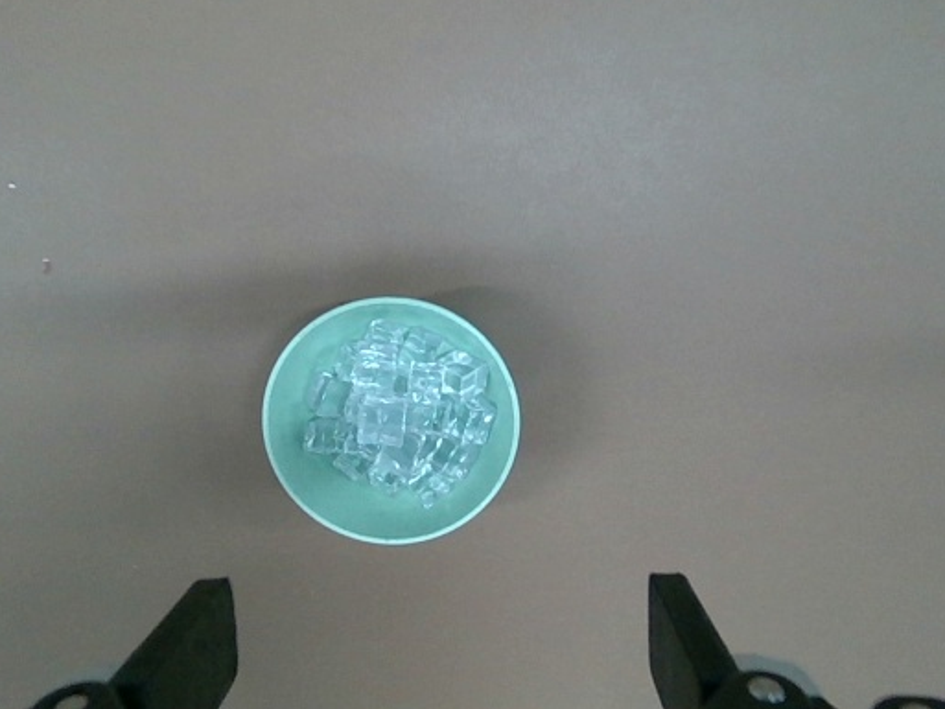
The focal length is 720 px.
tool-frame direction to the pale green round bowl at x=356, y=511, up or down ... down
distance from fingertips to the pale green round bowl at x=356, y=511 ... 246 mm
